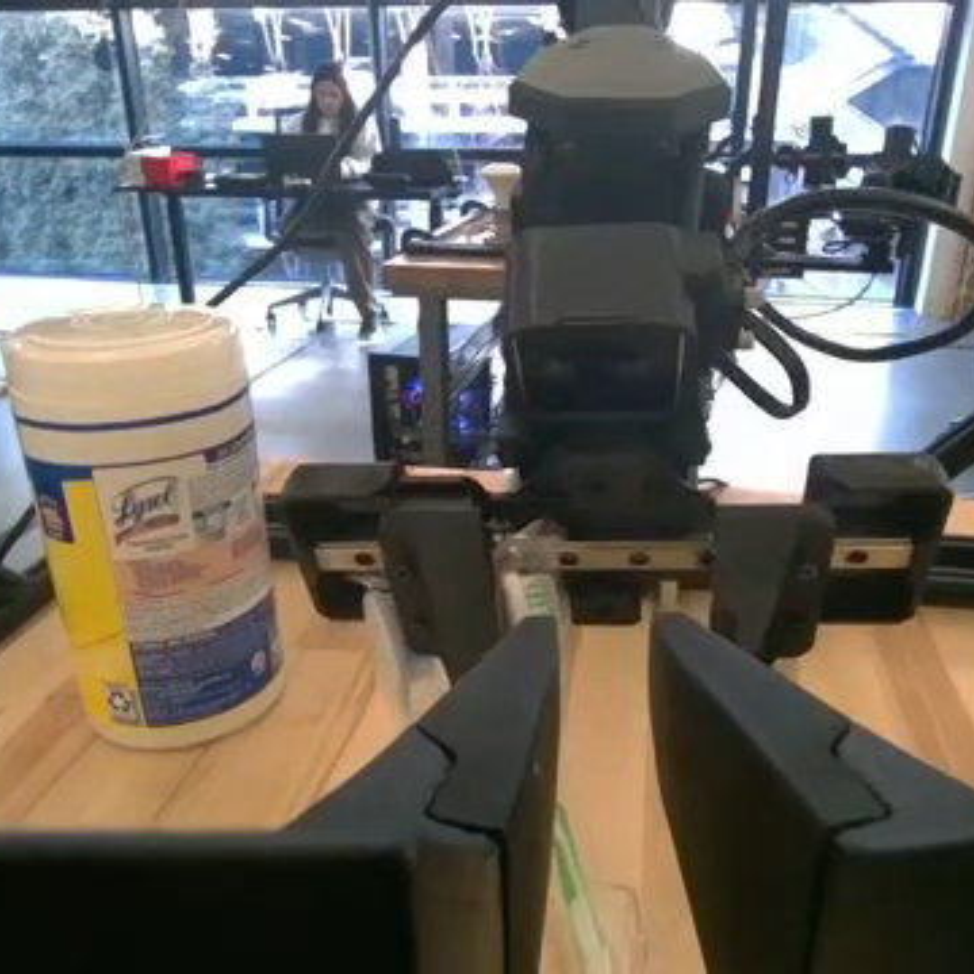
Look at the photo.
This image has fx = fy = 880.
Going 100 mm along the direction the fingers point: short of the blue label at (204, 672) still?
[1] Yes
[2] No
[1]
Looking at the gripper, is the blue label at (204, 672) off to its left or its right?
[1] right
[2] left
[2]
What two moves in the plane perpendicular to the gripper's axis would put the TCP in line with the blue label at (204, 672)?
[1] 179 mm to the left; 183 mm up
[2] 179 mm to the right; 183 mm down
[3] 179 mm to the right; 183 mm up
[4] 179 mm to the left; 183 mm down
[4]
